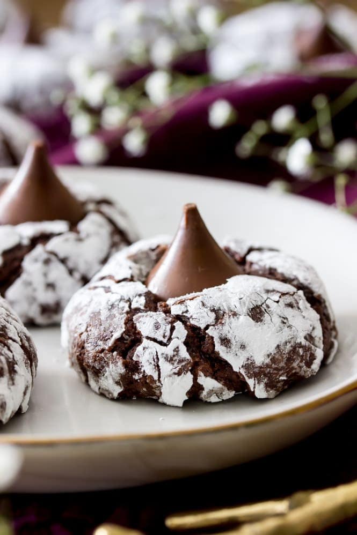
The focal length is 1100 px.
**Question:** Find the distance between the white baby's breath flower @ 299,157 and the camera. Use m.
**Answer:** approximately 0.291 m

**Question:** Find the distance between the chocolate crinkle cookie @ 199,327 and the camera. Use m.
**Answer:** approximately 0.223 m

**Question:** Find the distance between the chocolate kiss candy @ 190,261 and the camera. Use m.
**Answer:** approximately 0.230 m

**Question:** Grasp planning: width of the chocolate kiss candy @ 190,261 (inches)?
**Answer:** approximately 0.7 in

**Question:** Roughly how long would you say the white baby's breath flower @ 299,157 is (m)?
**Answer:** approximately 0.011 m

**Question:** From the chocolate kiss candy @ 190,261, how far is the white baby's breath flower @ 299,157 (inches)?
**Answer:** approximately 2.9 in

